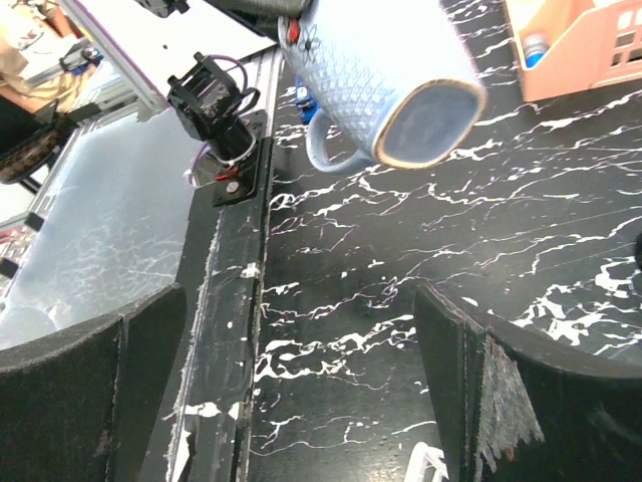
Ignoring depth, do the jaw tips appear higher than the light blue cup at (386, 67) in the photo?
No
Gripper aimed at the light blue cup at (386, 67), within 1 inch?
No
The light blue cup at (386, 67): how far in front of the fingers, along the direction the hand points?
Approx. 0.054 meters
